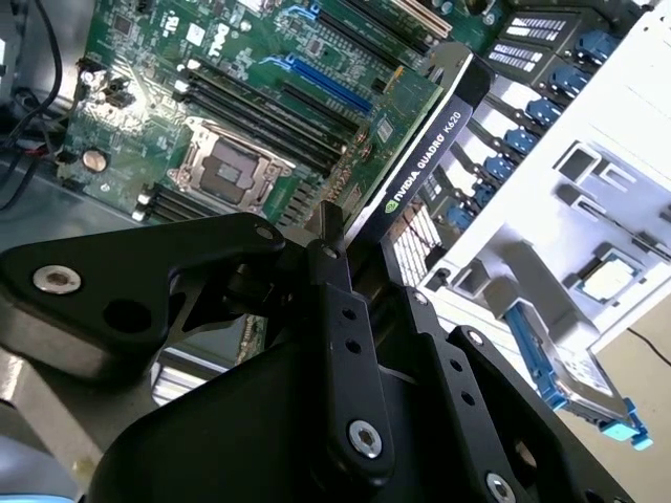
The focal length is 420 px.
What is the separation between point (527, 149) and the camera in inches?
9.50

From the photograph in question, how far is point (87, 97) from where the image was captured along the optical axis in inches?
14.02

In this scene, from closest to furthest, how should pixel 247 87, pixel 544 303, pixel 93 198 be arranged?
1. pixel 247 87
2. pixel 544 303
3. pixel 93 198

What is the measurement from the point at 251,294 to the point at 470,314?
17.50 inches

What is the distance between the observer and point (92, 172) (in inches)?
15.19

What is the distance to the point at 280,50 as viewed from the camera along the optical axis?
0.336m

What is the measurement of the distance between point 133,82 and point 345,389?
36.8cm

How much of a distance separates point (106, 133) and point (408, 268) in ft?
0.962

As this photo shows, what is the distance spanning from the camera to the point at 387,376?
87 mm

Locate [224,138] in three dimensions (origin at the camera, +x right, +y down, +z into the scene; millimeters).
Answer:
(-98, -100, 371)

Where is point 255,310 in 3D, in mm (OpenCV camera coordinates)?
(-21, 16, 109)

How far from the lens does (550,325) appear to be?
355 mm

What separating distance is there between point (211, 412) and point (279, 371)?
0.055ft

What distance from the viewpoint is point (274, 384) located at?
0.246 ft

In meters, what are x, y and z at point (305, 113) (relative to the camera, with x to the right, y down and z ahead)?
(-0.025, -0.119, 0.361)

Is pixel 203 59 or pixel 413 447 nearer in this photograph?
pixel 413 447

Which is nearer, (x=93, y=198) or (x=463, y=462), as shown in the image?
(x=463, y=462)

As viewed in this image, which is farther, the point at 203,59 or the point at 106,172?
the point at 106,172

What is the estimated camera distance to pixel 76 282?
6.7 centimetres

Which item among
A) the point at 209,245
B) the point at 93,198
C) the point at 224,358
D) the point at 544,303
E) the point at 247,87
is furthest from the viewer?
the point at 93,198

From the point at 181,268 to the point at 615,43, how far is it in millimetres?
257

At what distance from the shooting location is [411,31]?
0.326m

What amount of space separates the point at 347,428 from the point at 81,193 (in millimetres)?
426
